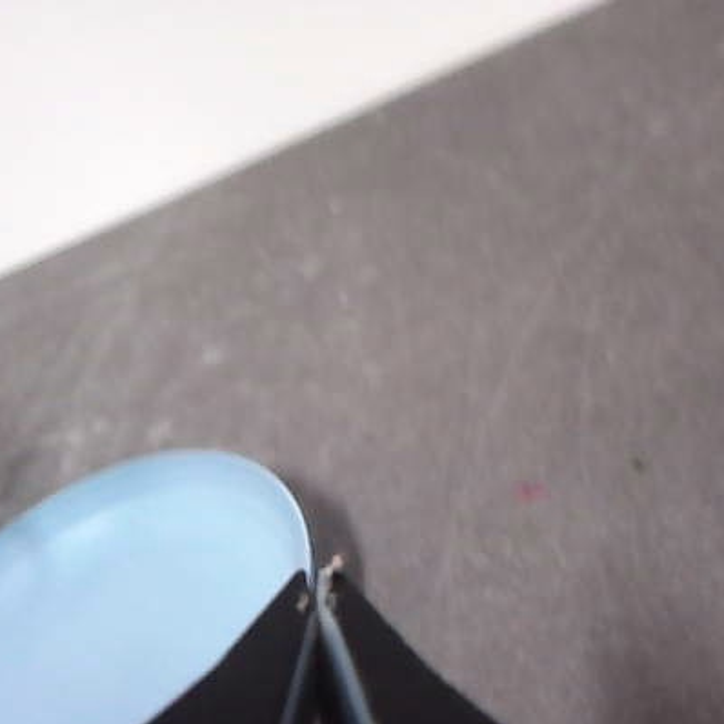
Operator: In the wrist view, how should the gripper be shifted to sit in line with the blue plate seen at (68, 637), in centimeters?
Robot: 10.2 to the left, 12.7 down
Operator: find the forward offset of the blue plate seen at (68, 637) from the fingertips along the gripper's pointing direction
Measure in centimeters.
Robot: 16.8
